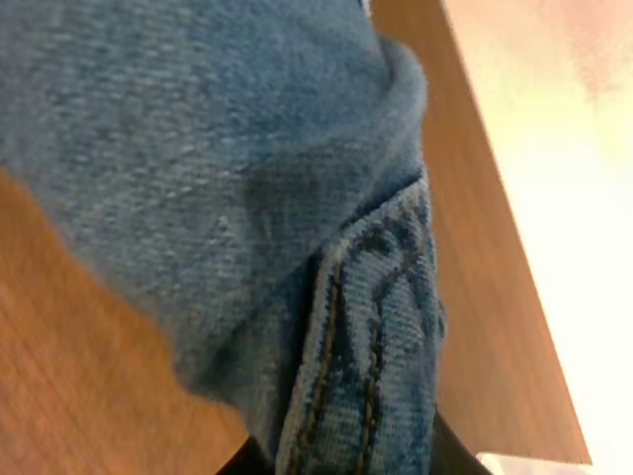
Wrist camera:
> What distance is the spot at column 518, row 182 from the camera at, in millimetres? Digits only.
519
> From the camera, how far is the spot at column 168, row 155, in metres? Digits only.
0.074
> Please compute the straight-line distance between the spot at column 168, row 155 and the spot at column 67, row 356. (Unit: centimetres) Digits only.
17.3
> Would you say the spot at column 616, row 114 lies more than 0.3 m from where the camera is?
Yes.
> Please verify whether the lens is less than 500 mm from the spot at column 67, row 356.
Yes.
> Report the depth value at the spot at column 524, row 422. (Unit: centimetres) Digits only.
49.6
